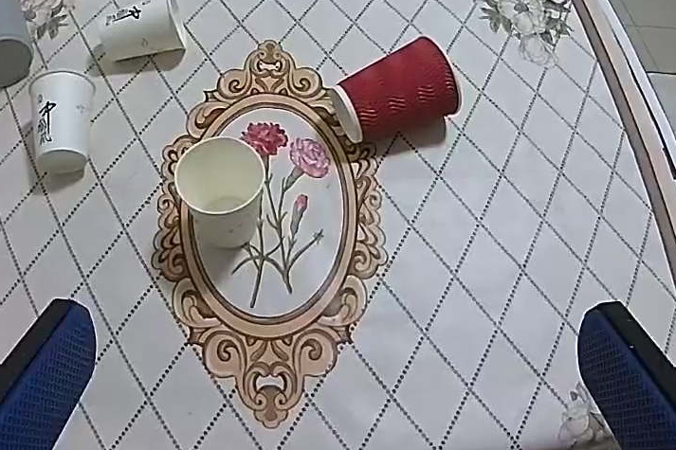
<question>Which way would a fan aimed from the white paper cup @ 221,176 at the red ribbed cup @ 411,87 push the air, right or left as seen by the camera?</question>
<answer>right</answer>
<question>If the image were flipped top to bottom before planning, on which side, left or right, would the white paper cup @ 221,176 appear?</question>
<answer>left</answer>
